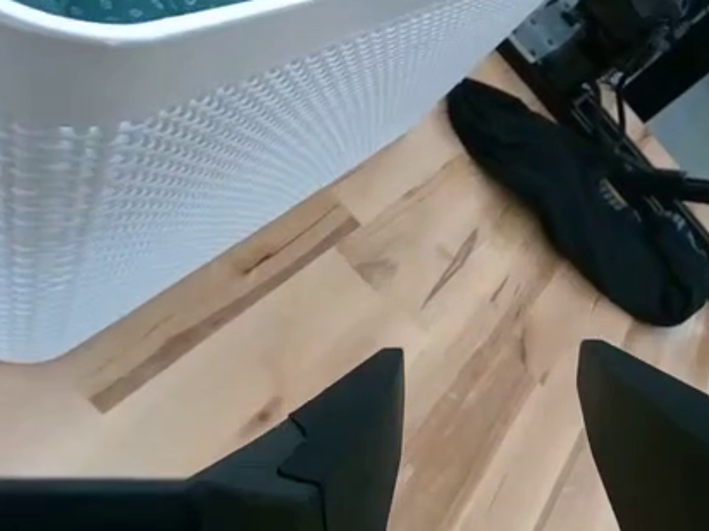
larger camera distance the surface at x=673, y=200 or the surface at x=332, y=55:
The surface at x=673, y=200.
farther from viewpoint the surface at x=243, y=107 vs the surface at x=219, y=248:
The surface at x=219, y=248.
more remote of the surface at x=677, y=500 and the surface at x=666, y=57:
The surface at x=666, y=57.
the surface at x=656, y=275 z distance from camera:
511 millimetres.
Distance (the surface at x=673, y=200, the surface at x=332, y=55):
562 millimetres.
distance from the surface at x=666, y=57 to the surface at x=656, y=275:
588 millimetres.
